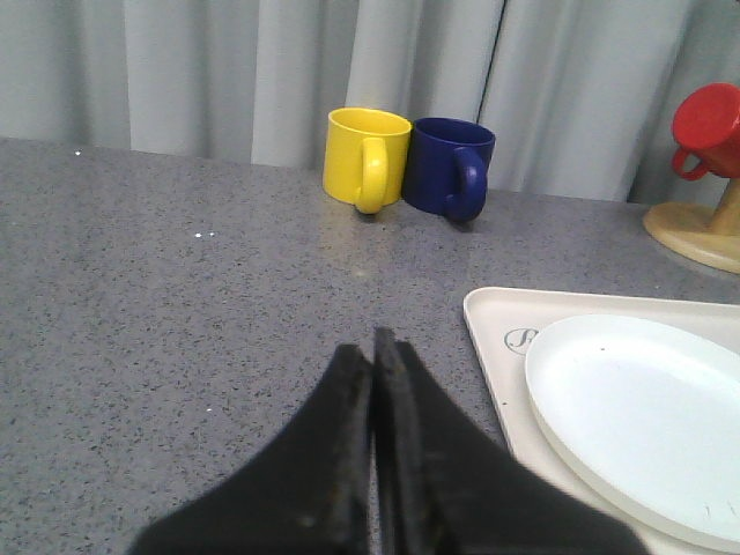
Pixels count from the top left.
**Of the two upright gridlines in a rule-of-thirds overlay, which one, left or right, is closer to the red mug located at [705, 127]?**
Right.

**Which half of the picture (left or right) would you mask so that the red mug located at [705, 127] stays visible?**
Left.

